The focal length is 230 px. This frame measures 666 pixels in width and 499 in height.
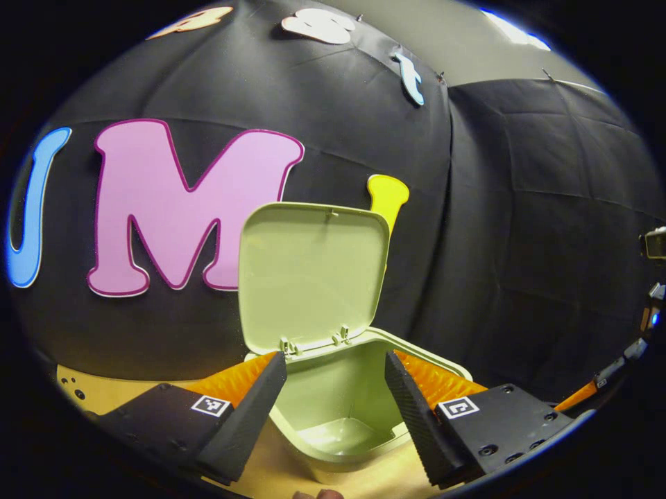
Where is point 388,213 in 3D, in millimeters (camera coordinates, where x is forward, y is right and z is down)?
(525, 136, -102)

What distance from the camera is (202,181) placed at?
27.5 cm

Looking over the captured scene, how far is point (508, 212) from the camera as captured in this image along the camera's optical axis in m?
0.634

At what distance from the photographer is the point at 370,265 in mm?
288

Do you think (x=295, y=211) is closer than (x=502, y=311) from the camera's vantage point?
Yes

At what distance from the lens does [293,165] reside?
35.2 centimetres

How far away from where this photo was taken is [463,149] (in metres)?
0.740

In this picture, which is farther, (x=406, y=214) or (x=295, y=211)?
(x=406, y=214)

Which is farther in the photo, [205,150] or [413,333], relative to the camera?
[413,333]

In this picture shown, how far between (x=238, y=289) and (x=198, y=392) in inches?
5.18

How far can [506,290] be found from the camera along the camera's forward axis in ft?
2.030

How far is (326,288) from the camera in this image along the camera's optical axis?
10.04 inches

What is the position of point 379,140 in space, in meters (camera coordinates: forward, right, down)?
(0.469, 0.111, -0.300)

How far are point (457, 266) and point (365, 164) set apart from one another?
0.586 meters

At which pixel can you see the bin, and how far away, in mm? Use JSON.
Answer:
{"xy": [343, 416], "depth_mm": 372}

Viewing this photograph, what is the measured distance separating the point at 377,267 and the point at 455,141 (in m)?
0.859

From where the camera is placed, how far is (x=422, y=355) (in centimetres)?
24.6

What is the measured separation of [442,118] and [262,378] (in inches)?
40.93
